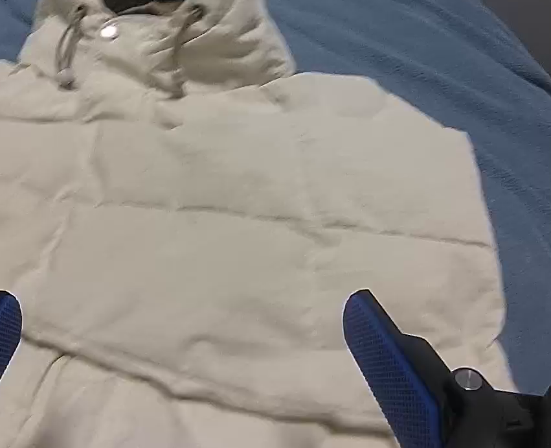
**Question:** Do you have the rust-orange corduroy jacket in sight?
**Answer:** nope

